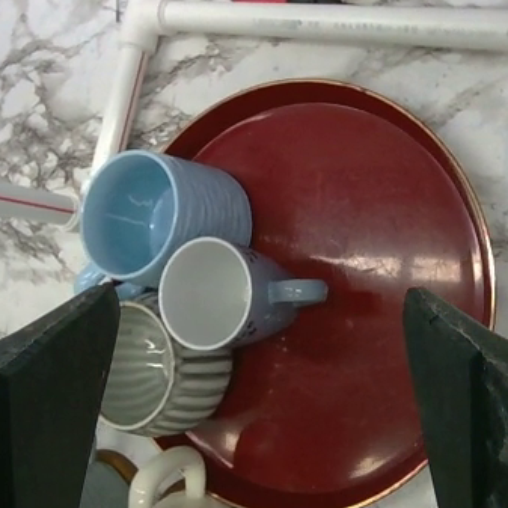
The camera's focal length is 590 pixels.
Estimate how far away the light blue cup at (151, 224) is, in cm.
43.2
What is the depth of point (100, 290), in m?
0.139
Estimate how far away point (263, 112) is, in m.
0.466
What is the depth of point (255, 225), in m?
0.455
